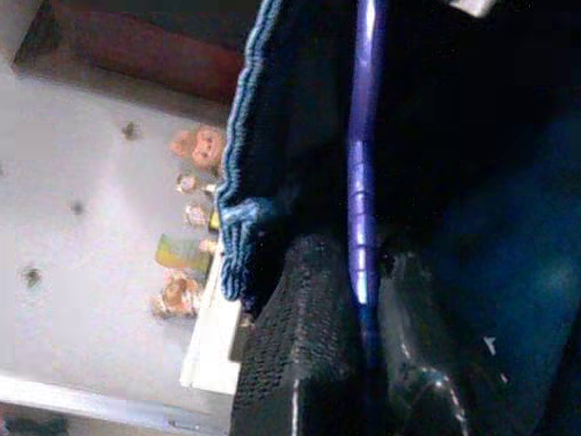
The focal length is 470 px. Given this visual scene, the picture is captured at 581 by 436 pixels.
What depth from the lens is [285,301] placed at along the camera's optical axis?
0.07 meters

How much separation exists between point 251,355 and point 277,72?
4.7cm

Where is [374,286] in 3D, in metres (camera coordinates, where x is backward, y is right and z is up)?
(-0.077, 0.014, -0.011)

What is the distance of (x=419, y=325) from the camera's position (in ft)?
0.21

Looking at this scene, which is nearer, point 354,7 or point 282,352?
point 282,352

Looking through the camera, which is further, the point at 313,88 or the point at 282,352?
the point at 313,88

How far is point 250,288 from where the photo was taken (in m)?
0.09

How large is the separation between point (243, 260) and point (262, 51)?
3.8 centimetres

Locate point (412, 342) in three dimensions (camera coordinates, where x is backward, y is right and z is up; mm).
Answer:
(-62, 17, -17)

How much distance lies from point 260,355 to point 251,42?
2.04 inches

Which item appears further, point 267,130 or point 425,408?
point 267,130

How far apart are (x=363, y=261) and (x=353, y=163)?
0.02m

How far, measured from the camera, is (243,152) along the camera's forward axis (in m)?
0.08

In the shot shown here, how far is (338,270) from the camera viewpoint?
7.7cm

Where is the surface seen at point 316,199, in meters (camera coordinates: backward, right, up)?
(-0.099, 0.006, 0.004)

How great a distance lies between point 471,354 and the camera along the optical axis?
0.06 m

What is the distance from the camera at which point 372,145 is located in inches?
3.53

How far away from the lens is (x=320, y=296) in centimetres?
6.8

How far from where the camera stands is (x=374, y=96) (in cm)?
8.9

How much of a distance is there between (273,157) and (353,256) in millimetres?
25
